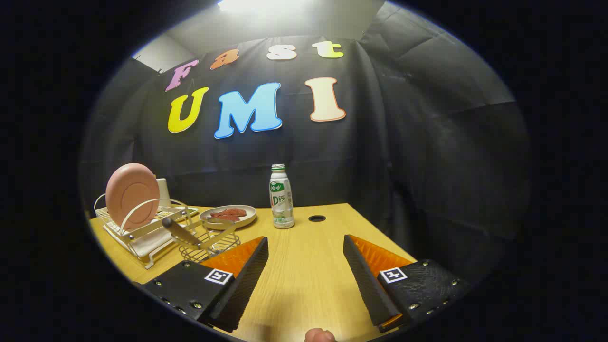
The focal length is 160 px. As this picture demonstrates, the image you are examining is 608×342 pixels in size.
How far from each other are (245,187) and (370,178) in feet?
1.84

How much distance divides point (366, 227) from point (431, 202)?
0.29m

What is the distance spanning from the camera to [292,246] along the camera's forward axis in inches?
11.63

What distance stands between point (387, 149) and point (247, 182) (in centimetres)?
67.1

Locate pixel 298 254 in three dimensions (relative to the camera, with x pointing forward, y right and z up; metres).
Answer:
(0.260, -0.020, -0.168)

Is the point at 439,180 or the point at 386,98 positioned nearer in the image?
the point at 439,180

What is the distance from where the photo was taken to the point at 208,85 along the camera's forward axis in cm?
60.9

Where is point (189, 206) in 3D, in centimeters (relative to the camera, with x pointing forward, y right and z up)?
(61.9, -61.4, -17.3)

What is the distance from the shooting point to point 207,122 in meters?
0.62

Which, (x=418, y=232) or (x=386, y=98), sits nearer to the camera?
(x=418, y=232)

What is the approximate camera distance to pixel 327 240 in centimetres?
31.9

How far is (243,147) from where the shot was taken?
24.94 inches

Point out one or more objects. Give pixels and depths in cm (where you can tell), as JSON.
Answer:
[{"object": "spoon", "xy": [180, 232]}, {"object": "small wire basket", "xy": [209, 242]}, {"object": "green cap", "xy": [278, 168], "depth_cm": 39.9}, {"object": "pink plate", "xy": [132, 194]}, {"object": "shallow beige dish", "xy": [250, 217], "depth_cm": 42.5}, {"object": "white wire dish rack", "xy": [142, 230]}]

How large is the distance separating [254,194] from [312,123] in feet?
1.42

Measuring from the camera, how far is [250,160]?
63.7cm

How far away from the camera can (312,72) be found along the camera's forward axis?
63.7cm

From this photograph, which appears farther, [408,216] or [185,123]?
[185,123]

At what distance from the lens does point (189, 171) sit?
61.9 cm
